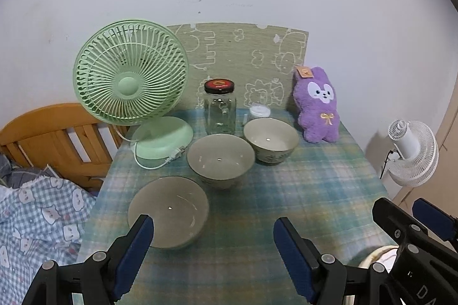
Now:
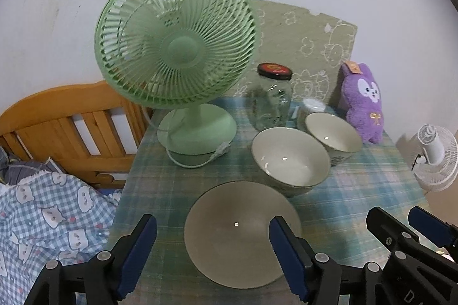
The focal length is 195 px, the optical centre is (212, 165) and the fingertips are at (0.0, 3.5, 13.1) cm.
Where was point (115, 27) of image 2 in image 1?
[85, 68]
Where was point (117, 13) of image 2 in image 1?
[86, 58]
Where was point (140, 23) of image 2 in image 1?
[100, 66]
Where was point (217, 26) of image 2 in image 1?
[150, 65]
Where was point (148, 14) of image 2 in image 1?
[106, 59]
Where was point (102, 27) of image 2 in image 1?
[78, 67]
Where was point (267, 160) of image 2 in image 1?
[204, 161]
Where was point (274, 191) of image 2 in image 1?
[197, 185]
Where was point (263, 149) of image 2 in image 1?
[198, 153]
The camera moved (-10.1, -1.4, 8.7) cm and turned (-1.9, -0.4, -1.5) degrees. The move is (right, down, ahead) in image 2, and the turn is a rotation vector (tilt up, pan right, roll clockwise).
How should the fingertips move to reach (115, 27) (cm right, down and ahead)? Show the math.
Same point in image 1: (85, 68)
Lens distortion: too large to triangulate
Depth ≈ 16.4 cm
Right of the camera ≈ -11.4 cm
Down from the camera ≈ -16.3 cm
From the fingertips = (right, down, depth) − fingertips = (-11.4, -16.3, 16.4) − (0.0, 3.5, 13.1) = (-11.4, -19.8, 3.3) cm
Would the fingertips close on that exact spot? no
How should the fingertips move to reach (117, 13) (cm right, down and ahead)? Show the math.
Same point in image 1: (86, 58)
Lens distortion: too large to triangulate
Depth ≈ 14.9 cm
Right of the camera ≈ -10.8 cm
Down from the camera ≈ -17.3 cm
From the fingertips = (right, down, depth) − fingertips = (-10.8, -17.3, 14.9) − (0.0, 3.5, 13.1) = (-10.8, -20.8, 1.8) cm
Would the fingertips close on that exact spot? no
